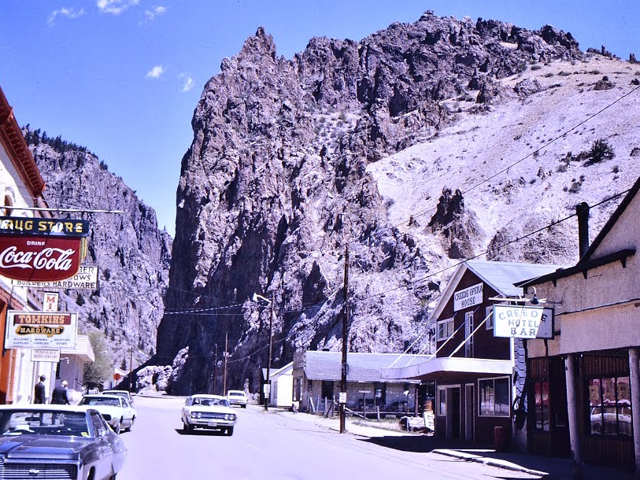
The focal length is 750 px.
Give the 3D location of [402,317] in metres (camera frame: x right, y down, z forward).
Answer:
(7.78, 7.30, 70.81)

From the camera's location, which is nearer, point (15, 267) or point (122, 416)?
point (15, 267)

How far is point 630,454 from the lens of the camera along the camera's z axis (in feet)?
64.7

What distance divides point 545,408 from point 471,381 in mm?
6249

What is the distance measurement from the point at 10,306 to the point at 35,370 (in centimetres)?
922

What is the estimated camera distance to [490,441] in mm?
28649

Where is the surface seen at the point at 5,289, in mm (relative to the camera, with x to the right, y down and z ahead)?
(-12334, 1928, 28996)

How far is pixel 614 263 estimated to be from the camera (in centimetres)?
1932

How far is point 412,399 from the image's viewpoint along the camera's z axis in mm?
54652

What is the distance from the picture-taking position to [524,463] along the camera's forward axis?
69.9ft

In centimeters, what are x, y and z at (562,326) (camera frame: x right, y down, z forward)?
(601, 214, 1874)

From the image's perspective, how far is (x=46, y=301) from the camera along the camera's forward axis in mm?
39884

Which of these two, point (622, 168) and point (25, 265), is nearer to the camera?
point (25, 265)

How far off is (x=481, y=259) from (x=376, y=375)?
2511 centimetres

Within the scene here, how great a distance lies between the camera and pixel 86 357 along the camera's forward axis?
2403 inches

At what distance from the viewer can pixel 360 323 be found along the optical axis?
7233 cm

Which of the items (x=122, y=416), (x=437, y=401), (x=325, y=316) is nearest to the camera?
(x=122, y=416)

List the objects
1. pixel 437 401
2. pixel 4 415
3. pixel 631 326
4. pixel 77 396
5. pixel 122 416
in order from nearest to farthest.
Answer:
pixel 4 415 < pixel 631 326 < pixel 122 416 < pixel 437 401 < pixel 77 396

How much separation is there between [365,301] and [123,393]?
38.7m

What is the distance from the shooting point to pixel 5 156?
27.3 meters

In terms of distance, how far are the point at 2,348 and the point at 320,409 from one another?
3236 cm

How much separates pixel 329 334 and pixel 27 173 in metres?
48.4

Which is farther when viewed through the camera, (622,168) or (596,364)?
(622,168)
